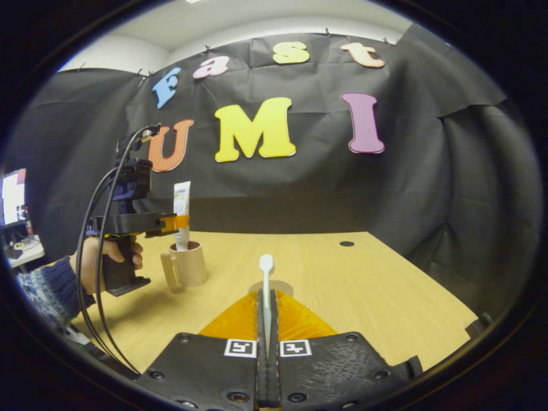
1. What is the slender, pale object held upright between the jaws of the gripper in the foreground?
A toothbrush
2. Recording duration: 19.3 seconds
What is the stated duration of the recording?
19.3 seconds
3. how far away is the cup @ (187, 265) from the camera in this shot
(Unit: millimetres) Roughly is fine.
299 millimetres.
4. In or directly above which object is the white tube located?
The mug
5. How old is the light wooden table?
The photo cannot show its age.
